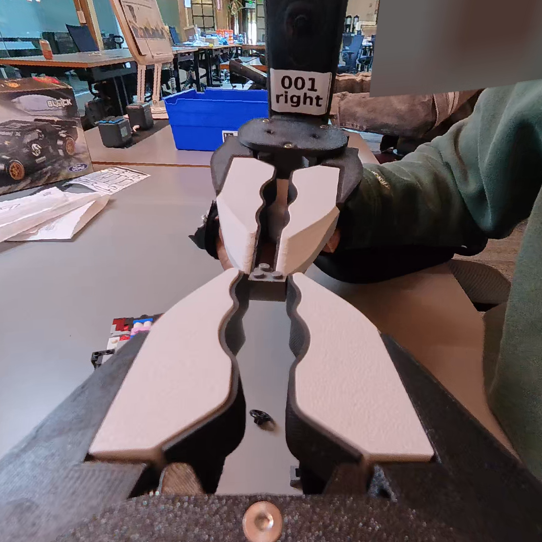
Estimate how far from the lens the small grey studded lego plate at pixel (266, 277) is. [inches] 5.5 in
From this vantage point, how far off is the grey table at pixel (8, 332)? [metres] 0.280 m
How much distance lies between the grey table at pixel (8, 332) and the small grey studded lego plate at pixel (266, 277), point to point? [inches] 10.8 in
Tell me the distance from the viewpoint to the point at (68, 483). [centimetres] 5.3 cm
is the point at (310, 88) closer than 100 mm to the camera nope
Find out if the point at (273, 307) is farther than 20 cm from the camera yep
